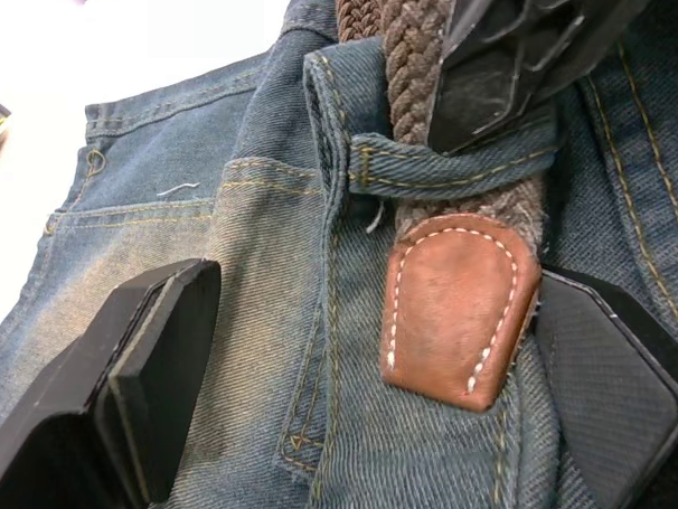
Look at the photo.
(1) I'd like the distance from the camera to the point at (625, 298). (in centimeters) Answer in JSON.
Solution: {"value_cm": 7.2}
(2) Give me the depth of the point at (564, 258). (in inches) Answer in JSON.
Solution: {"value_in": 3.6}
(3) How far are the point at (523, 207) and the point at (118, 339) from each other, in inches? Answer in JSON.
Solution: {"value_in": 3.0}
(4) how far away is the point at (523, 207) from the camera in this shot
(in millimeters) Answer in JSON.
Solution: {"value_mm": 89}
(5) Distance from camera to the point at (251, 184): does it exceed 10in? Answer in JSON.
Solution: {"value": false}
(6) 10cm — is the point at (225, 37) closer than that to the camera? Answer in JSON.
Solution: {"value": false}
